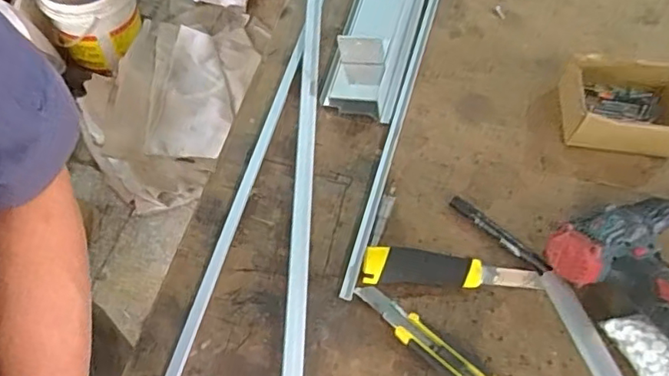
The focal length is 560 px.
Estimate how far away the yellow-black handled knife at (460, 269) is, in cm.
58.3
